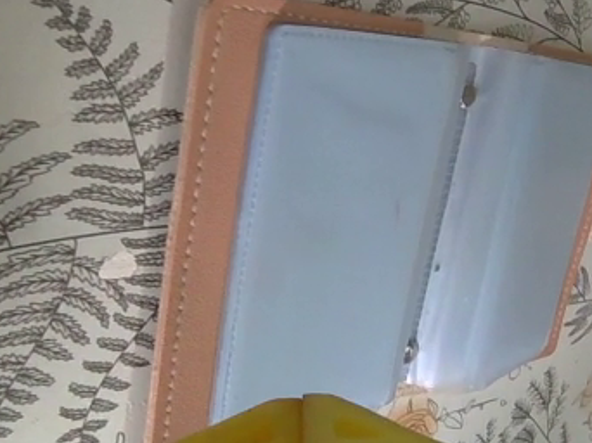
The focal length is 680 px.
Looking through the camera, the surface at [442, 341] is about 18 cm away.
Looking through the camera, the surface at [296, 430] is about 8 cm away.
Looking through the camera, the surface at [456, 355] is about 19 cm away.
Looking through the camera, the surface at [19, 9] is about 10 cm away.
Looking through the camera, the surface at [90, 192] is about 12 cm away.
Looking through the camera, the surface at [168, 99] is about 12 cm away.
